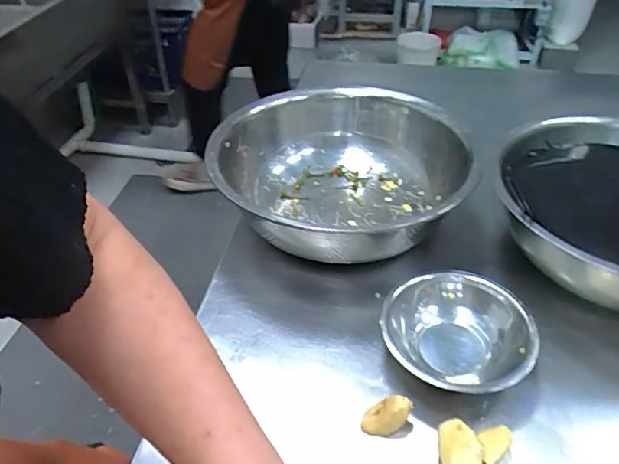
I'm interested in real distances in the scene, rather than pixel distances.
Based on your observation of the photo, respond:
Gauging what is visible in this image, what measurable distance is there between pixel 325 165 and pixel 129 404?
25.40 inches

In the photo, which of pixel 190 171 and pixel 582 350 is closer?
pixel 582 350

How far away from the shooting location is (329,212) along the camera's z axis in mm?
824

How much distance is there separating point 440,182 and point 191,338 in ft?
1.901

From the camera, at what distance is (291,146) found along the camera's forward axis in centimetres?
82.9

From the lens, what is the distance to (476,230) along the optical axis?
0.782 meters

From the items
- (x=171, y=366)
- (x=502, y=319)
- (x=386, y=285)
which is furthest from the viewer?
(x=386, y=285)

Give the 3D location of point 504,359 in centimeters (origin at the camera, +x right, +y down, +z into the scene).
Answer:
(21.7, 14.2, 56.5)

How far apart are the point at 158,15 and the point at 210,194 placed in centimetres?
88.7

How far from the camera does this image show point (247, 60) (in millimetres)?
2066

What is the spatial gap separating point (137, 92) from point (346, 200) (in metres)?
1.992

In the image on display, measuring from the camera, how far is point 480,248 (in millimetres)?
744

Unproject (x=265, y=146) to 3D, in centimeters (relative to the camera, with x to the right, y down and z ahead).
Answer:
(-7.0, -13.5, 81.8)

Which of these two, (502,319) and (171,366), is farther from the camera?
(502,319)

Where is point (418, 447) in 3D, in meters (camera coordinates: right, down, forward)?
(0.116, 0.229, 0.541)

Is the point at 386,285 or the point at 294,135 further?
the point at 294,135

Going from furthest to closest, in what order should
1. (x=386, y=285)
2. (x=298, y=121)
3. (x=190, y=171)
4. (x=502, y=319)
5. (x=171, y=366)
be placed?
(x=190, y=171), (x=298, y=121), (x=386, y=285), (x=502, y=319), (x=171, y=366)

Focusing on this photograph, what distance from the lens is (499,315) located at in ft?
1.895

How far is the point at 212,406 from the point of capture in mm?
297

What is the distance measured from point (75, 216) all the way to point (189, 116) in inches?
95.70

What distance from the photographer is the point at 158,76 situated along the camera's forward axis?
2497 millimetres

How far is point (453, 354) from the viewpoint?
1.958 ft

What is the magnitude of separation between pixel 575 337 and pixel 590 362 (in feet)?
0.109
